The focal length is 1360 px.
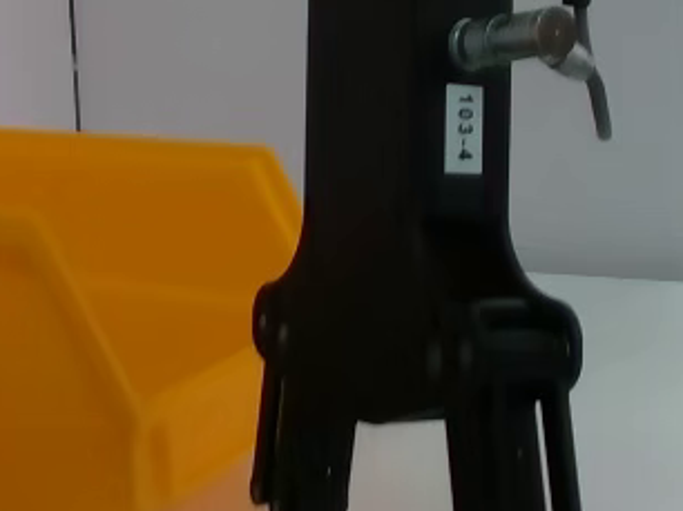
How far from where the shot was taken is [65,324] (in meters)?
0.428

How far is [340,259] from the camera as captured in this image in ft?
0.835

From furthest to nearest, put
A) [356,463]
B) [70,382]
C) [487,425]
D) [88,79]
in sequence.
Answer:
[88,79] > [356,463] > [70,382] > [487,425]

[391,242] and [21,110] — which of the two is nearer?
[391,242]

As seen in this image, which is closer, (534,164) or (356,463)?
(356,463)

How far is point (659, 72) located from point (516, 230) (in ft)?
0.417

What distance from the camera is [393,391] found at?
0.800 feet

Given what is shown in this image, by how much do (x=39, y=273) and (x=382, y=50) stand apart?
8.32 inches

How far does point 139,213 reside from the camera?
21.54 inches

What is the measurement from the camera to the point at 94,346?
0.428m

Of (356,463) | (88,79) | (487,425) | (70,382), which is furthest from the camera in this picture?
(88,79)

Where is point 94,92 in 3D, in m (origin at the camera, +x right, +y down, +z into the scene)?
(-0.162, -0.107, 0.894)

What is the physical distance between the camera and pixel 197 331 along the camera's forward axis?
21.69 inches

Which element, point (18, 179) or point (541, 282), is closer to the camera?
point (18, 179)

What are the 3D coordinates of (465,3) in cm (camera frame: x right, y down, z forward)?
(2.2, -4.6, 24.4)

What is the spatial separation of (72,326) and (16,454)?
5.2 cm

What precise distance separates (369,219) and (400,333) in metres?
0.022

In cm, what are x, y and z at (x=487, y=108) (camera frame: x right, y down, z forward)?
(2.7, -2.7, 24.6)

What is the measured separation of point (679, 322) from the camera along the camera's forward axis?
2.277 feet

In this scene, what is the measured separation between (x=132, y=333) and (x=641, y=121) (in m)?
0.361

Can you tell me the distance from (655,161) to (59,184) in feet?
1.242

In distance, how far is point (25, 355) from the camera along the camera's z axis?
43.6 cm

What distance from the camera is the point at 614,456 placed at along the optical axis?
0.524 m
